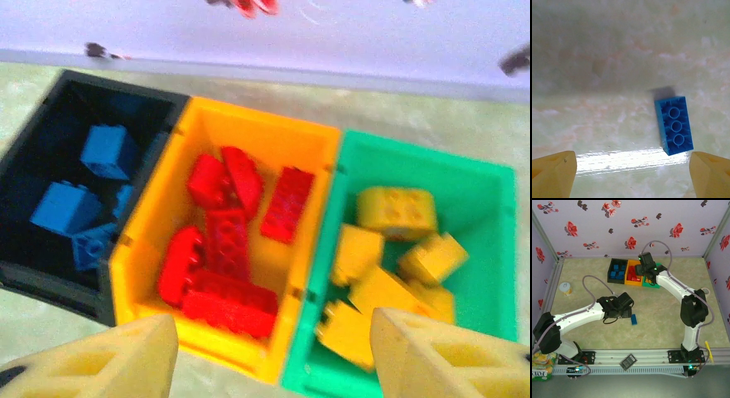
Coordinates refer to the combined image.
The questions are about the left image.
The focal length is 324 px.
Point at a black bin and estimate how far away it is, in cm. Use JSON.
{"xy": [43, 258], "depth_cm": 28.4}
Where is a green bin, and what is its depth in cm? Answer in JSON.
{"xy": [489, 274], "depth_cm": 20.3}
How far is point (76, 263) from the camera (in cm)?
25.9
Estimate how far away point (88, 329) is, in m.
0.263
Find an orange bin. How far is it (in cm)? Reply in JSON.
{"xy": [249, 137], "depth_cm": 26.4}
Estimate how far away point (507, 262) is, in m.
0.196
